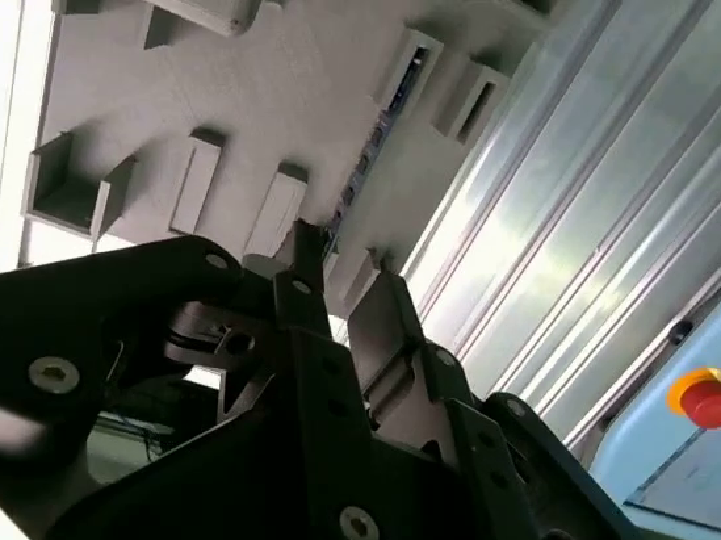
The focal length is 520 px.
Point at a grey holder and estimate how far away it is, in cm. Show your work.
Location: (61, 200)
Endpoints: (28, 168), (123, 202)
Size in the image = √((123 − 28)² + (202 − 168)²) = 101 px
Real size ≈ 4.7 cm
Distance = focal length × real size / size in the image = 520 × 4.7 / 101 = 24.2 cm
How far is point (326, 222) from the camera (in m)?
0.293
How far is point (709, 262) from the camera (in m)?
0.313
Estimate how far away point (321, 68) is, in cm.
25.2
